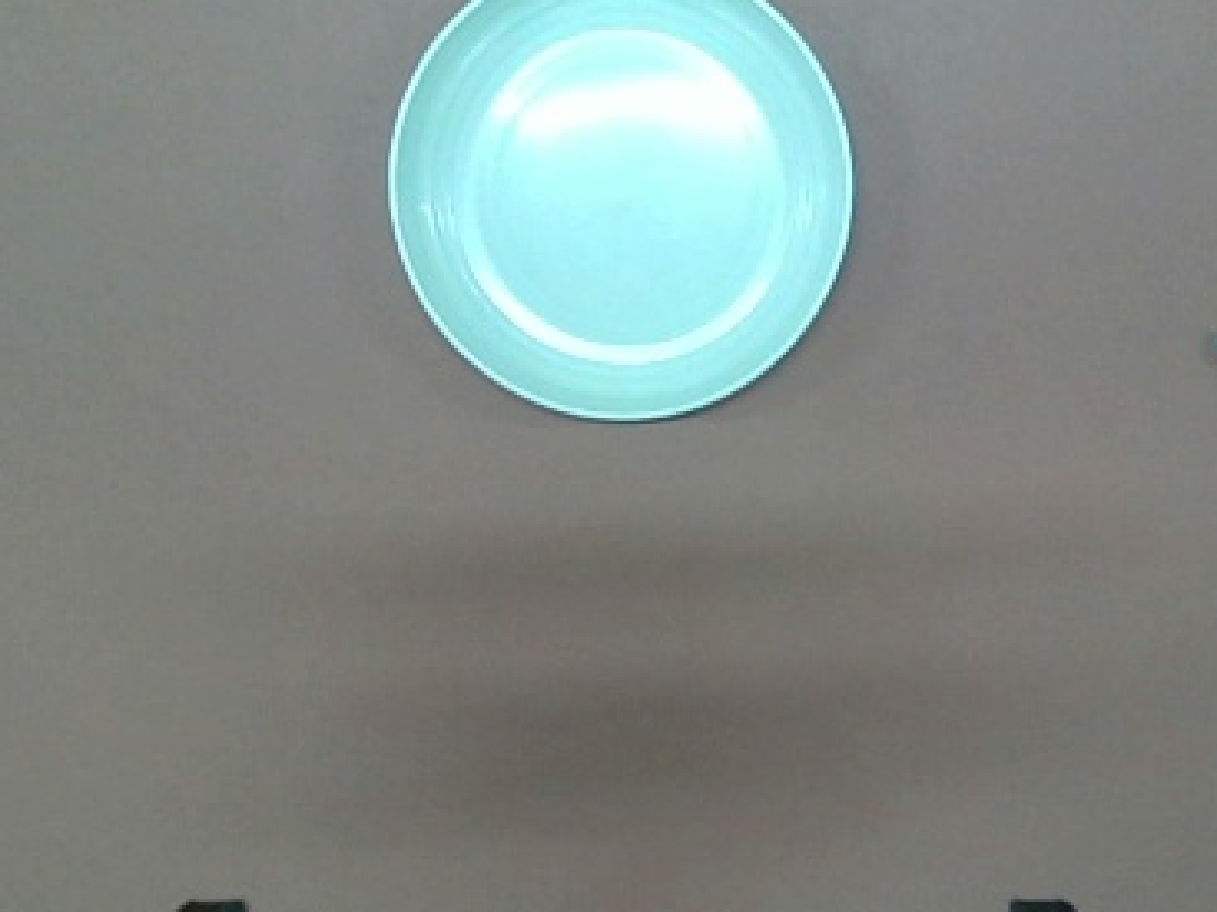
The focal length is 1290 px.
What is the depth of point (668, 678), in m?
0.604
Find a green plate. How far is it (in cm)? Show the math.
Location: (618, 184)
Edges: (392, 185), (850, 185)
Size in the image = 850 - 392 = 458 px
Actual size ~ 19.4 cm
Depth = focal length * actual size / size in the image = 1290 * 19.4 / 458 = 54.6 cm
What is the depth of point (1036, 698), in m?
0.608
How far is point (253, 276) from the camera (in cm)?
57.4
